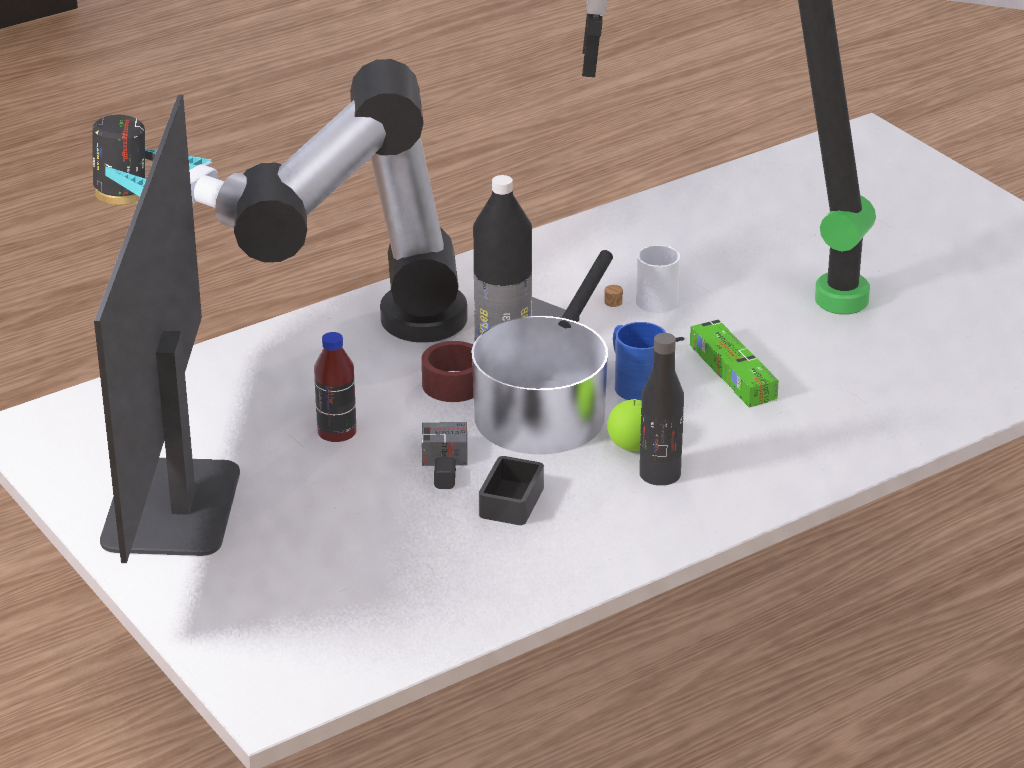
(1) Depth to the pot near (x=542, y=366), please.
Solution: about 3.84 m
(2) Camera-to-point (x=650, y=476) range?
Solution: about 3.63 m
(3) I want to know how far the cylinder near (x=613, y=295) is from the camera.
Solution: about 4.02 m
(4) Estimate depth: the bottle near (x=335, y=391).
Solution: about 3.68 m
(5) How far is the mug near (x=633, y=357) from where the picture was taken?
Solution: about 3.77 m
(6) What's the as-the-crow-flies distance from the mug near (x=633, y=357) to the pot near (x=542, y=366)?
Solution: about 0.15 m
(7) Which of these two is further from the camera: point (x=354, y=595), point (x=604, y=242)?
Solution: point (x=604, y=242)
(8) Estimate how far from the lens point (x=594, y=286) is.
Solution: about 3.85 m
